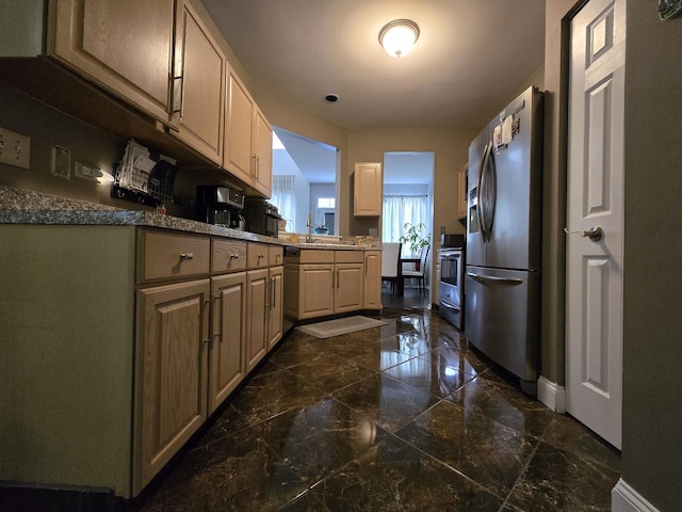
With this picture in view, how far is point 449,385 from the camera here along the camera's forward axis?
154 centimetres

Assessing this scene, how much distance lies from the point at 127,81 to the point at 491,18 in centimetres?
256

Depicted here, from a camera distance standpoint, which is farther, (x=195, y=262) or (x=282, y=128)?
(x=282, y=128)

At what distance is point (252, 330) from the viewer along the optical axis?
1.48 m

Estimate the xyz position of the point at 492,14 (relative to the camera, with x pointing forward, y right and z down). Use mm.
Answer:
(2025, 1169, -1858)

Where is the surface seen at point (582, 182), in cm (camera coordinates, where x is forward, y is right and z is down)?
(122, 112, -34)

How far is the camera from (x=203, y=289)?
100 centimetres

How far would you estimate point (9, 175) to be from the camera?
0.87 meters

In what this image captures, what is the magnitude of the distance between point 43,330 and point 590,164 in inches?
81.9

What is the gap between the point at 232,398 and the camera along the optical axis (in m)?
1.34

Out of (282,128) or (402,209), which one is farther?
(402,209)

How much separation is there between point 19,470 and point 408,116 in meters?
4.22

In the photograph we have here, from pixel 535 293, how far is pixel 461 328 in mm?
1363

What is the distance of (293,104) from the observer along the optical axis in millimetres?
3367

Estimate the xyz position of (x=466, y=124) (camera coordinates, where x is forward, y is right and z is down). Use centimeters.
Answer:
(379, 180, -189)

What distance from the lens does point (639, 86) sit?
0.72 meters

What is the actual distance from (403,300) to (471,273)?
8.51 ft

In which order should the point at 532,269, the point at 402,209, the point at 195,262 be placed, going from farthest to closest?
the point at 402,209 → the point at 532,269 → the point at 195,262

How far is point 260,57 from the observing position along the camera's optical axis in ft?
8.44

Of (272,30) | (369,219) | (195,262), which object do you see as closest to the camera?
(195,262)

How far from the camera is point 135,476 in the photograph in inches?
27.7

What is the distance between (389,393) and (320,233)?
285 cm

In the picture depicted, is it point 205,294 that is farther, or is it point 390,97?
point 390,97
